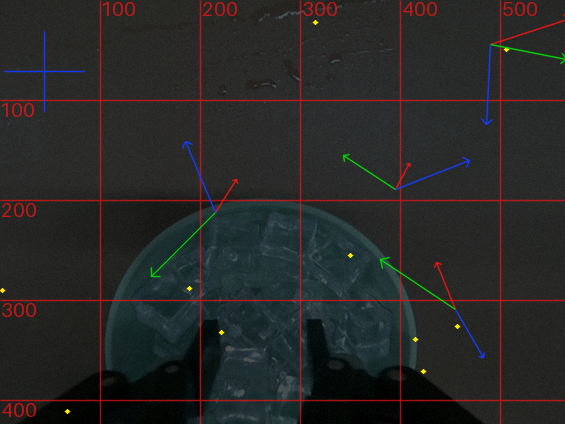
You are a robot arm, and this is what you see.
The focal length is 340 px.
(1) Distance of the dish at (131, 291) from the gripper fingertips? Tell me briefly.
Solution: Measured at the fingertips, my distance to the dish at (131, 291) is 6.4 cm.
